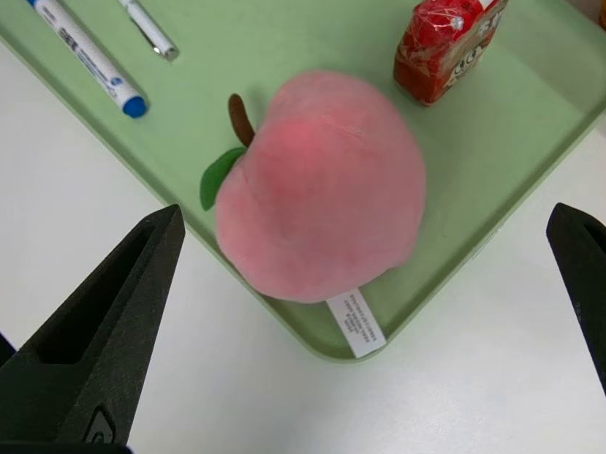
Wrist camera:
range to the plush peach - 8.4 in
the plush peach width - 4.0 in
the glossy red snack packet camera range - 8.3 in
